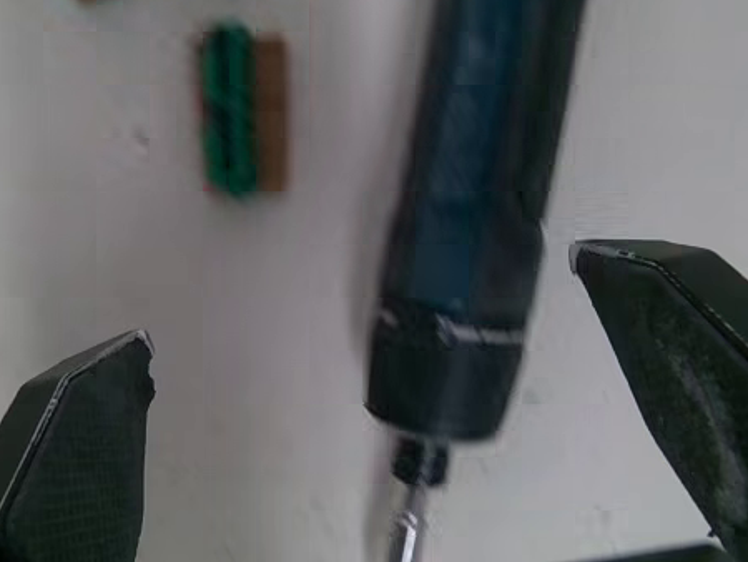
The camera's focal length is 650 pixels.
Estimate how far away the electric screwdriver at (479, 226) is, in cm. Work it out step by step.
Actual size ~ 3.4 cm
Endpoints: (397, 212), (541, 238)
Apparent size = sqrt((541 - 397)**2 + (238 - 212)**2) = 146 px
Distance from the camera = focal length * actual size / apparent size = 650 * 3.4 / 146 = 15.1 cm
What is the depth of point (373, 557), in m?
0.18
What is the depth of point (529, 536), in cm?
17.1
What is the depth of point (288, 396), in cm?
18.6
